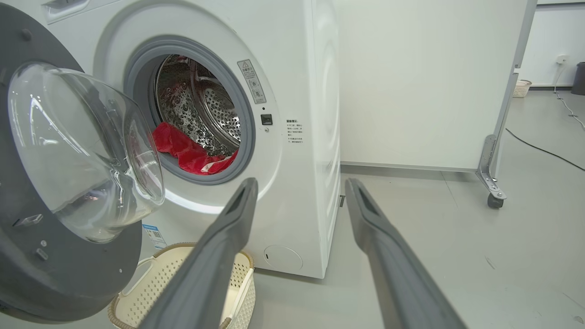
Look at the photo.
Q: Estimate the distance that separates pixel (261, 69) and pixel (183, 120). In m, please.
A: 0.496 m
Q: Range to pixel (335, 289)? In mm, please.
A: 584 mm
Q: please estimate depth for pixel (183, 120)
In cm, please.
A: 77.2 cm
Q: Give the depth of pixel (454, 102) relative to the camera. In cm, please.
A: 80.8 cm
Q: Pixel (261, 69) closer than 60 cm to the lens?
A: Yes
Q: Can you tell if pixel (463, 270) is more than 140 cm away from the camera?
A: No
